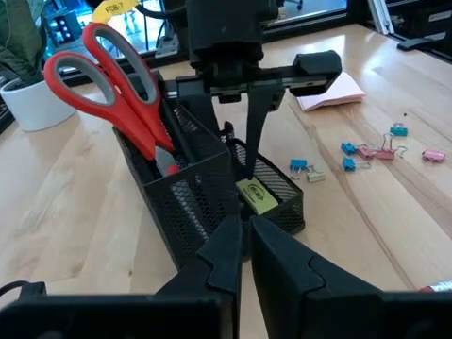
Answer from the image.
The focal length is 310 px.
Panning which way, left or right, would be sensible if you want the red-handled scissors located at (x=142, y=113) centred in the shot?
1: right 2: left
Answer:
2
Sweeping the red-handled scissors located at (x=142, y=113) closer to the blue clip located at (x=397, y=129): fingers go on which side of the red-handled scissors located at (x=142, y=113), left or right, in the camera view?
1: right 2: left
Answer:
2
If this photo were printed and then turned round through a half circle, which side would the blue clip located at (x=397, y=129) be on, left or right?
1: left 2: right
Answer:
1
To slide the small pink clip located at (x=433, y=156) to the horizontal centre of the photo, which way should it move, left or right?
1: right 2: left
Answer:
2
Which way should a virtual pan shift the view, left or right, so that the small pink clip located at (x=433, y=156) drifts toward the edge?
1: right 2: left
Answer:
2
